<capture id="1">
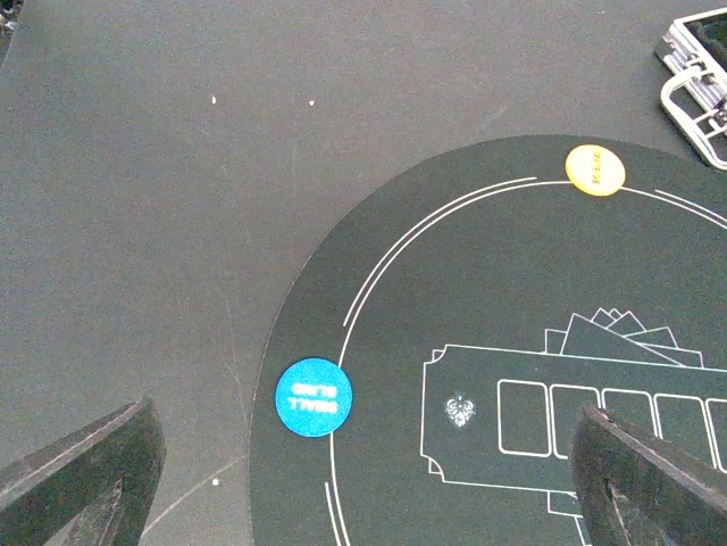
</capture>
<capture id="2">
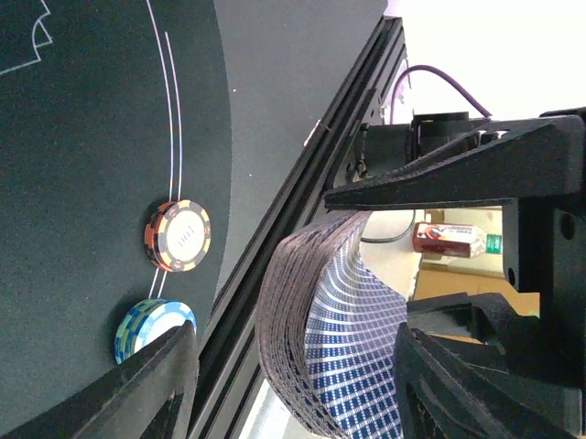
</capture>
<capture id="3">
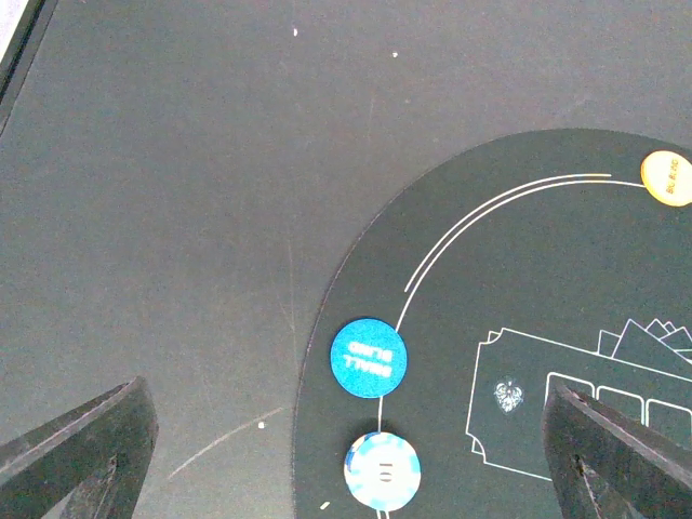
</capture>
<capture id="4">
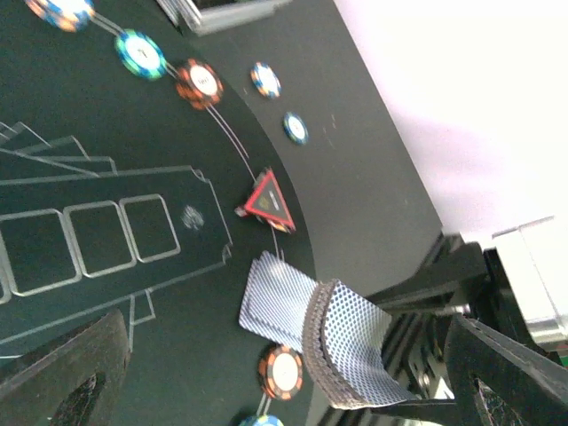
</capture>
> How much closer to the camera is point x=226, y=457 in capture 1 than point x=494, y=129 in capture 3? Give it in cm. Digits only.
7.1
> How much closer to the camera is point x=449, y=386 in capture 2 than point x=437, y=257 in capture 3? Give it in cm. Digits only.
22.8
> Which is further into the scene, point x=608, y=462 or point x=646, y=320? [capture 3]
point x=646, y=320
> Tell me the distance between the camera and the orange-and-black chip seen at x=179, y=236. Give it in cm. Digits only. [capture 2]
19.7
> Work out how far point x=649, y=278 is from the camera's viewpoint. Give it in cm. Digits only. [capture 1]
33.3
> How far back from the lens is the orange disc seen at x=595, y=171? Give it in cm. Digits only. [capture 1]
36.9
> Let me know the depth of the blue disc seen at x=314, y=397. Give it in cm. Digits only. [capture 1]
28.4
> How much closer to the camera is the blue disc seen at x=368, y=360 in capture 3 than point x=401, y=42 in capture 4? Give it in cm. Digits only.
40.7
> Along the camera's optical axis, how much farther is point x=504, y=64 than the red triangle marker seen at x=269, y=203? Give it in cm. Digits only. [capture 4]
25.3
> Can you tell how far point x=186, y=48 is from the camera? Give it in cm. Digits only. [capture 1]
41.1
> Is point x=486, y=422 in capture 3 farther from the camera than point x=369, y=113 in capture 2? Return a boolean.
False
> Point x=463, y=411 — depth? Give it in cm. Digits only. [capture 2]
6.4
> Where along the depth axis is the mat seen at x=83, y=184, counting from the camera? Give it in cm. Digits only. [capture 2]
15.9
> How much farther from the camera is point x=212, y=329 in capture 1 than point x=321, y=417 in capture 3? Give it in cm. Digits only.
4.9
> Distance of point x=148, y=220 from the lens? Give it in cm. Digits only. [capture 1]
33.5
